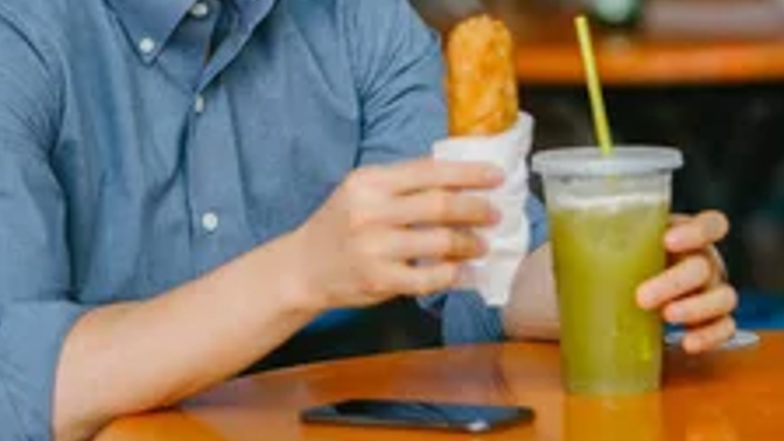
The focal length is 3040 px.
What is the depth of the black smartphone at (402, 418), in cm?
218.8
